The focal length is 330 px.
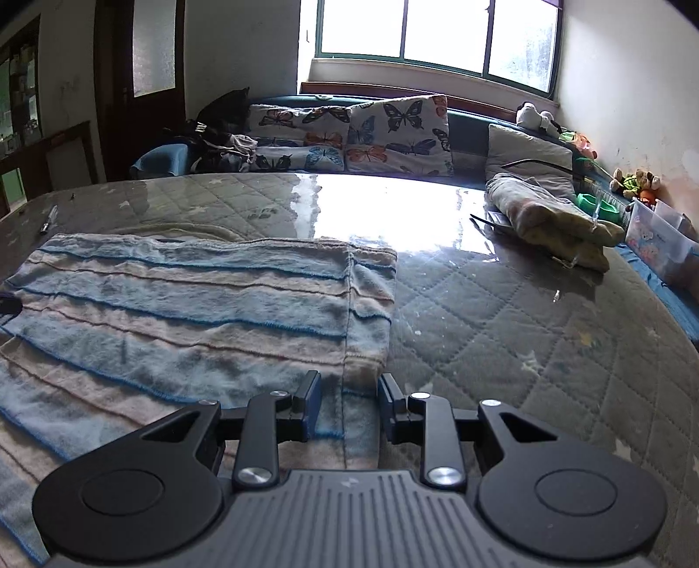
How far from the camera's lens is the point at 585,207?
134.1cm

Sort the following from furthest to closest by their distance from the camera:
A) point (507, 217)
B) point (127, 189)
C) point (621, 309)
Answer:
1. point (127, 189)
2. point (507, 217)
3. point (621, 309)

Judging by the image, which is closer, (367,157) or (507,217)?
(507,217)

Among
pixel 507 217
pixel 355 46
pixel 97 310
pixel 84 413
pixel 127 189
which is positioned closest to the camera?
pixel 84 413

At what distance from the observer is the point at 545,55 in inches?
71.21

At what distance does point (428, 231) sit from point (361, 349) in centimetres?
19.7

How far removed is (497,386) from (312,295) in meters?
0.142

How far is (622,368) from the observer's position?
193 millimetres

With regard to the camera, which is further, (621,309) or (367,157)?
(367,157)

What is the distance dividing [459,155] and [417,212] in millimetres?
1633

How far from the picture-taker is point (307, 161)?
153.5cm

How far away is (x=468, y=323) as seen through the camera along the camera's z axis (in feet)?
0.749

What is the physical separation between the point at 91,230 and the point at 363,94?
7.055ft

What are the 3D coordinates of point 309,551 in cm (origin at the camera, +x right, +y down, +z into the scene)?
(-0.6, 3.9, 4.0)

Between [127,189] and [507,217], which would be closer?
[507,217]

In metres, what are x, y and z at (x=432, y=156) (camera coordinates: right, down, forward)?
(0.463, -0.806, 1.629)

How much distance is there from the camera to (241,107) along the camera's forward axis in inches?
61.90

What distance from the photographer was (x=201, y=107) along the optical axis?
1727 mm

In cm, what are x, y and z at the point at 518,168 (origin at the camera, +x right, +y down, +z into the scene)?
(98.8, -78.1, 159.9)

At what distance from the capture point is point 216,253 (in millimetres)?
283

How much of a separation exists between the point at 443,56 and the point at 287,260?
276.2cm

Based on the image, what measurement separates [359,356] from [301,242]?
0.148 m

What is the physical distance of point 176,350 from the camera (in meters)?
0.189
